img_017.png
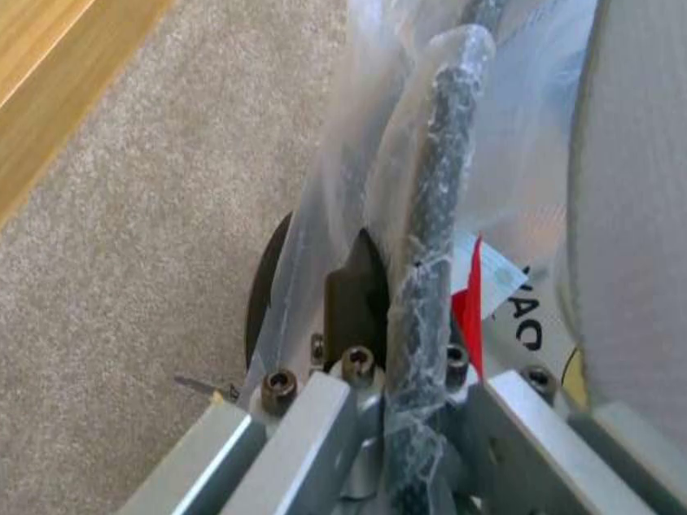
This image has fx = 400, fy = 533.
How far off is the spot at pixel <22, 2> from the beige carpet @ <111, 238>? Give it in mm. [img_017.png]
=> 173 millimetres.
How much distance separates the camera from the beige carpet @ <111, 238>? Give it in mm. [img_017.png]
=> 408 millimetres.
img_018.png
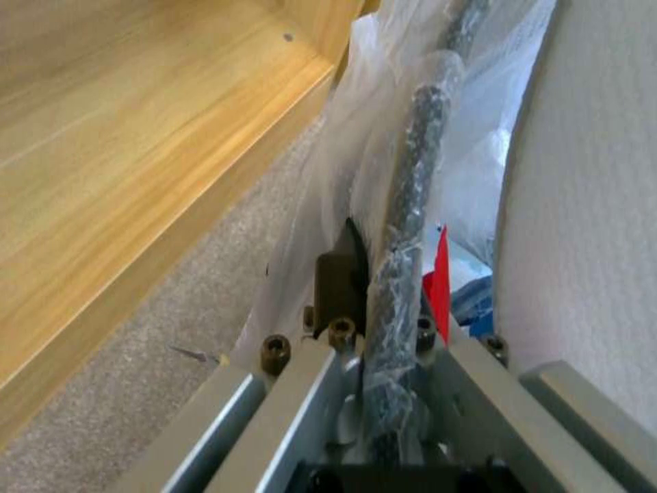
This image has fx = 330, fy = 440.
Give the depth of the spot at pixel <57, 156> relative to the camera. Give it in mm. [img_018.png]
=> 318 millimetres.
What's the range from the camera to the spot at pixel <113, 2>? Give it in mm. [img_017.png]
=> 400 millimetres.
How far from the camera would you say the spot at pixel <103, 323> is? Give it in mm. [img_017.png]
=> 383 millimetres.
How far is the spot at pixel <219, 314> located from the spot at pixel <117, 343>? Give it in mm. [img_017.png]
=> 98 millimetres.
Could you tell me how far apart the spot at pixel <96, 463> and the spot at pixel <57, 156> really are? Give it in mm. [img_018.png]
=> 228 millimetres.
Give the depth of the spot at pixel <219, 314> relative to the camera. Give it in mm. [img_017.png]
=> 418 millimetres.
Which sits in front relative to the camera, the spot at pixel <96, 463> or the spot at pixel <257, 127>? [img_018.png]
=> The spot at pixel <96, 463>.
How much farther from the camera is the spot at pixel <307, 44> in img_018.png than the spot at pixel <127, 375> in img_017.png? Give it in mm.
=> 134 millimetres.
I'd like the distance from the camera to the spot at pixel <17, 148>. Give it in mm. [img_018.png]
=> 307 millimetres.
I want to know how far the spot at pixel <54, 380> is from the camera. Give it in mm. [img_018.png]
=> 313 millimetres.
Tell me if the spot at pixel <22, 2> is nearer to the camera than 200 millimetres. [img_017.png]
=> Nope.
